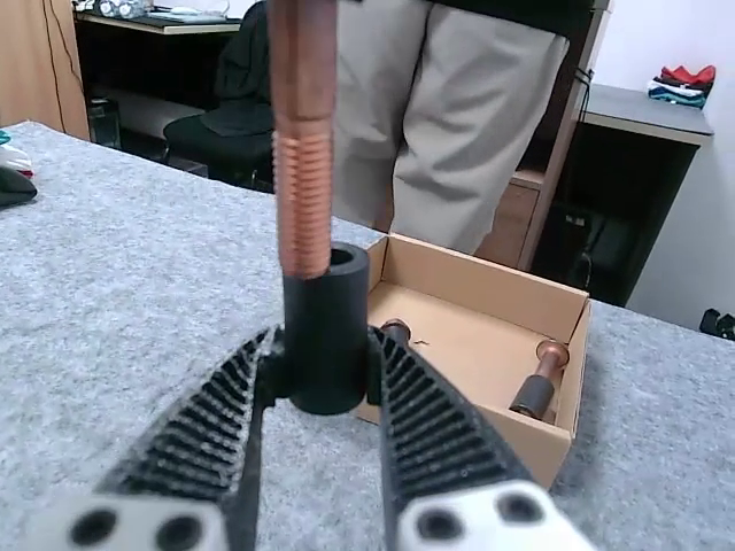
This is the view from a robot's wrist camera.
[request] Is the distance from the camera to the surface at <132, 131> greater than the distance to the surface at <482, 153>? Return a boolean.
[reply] True
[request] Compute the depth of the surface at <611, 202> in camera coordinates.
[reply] Approximately 1.436 m.
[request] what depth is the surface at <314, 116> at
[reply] Approximately 0.093 m.
